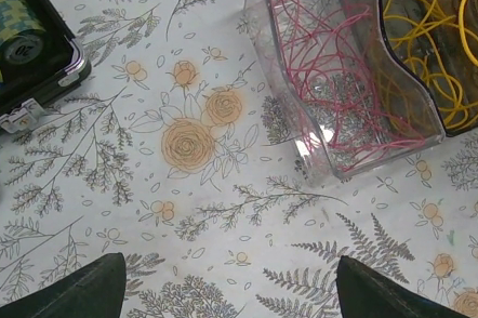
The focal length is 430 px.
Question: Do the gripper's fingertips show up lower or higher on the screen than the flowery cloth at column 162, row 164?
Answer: lower

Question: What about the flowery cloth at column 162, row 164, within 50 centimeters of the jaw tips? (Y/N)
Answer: Y

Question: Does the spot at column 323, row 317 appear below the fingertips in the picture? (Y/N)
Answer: Y

